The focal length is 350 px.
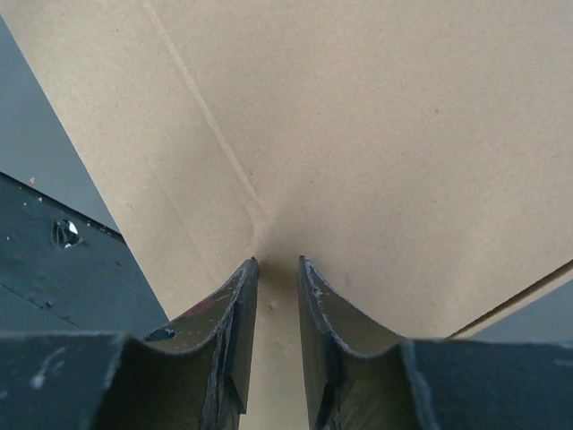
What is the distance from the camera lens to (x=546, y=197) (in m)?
0.16

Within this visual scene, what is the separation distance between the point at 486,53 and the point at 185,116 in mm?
144

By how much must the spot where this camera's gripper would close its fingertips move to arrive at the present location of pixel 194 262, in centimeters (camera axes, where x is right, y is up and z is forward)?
(-4.1, -0.2, 2.2)

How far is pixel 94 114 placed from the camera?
0.17 metres

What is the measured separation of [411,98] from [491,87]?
0.123 ft

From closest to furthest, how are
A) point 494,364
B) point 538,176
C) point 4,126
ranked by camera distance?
point 494,364 < point 538,176 < point 4,126

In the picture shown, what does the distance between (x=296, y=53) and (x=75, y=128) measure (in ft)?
0.37

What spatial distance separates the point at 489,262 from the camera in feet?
0.53

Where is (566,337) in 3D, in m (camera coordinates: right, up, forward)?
(0.163, -0.069, 0.201)

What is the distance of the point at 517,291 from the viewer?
0.534 ft

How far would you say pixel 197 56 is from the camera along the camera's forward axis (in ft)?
0.54

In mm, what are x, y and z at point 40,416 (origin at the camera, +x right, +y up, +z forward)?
(-20, -16, 29)

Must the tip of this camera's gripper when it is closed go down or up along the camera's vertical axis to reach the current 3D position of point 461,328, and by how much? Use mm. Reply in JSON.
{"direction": "down", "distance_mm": 32}

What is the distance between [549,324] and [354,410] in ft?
0.67

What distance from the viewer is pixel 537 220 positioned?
0.527 feet

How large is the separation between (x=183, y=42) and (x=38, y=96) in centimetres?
14.2

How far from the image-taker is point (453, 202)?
0.16 metres

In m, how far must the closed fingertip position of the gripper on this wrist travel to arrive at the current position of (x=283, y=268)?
0.02

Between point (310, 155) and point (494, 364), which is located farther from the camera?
point (310, 155)

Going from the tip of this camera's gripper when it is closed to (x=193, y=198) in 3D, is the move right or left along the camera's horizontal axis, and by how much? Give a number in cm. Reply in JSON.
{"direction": "left", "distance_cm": 4.0}

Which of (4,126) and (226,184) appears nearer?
(226,184)

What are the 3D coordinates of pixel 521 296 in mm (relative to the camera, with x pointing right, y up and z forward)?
(110, -37, 163)

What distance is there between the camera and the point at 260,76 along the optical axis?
0.538ft

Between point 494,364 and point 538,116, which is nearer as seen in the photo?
point 494,364

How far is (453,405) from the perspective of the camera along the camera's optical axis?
0.098 ft

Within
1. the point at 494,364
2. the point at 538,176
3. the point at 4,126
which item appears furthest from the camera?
the point at 4,126

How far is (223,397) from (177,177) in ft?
0.41
